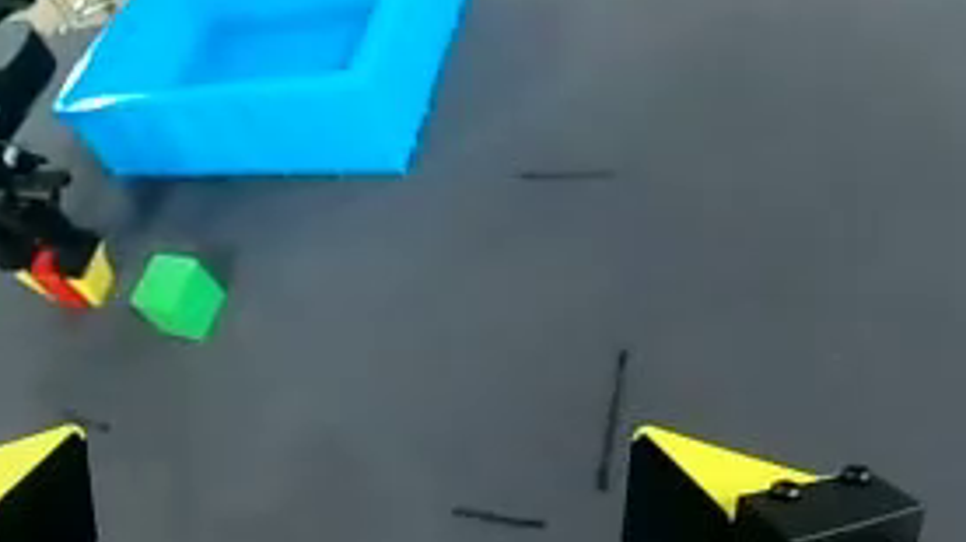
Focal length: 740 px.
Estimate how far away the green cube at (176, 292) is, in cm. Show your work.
True span ≈ 4.3 cm
Edges: (144, 276), (219, 314)
Apparent span = √((219 − 144)² + (314 − 276)²) = 84 px
Depth = focal length × true span ÷ apparent span = 740 × 4.3 ÷ 84 = 37.9 cm
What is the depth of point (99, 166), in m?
0.511
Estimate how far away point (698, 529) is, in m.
0.082
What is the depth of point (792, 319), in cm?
25.3
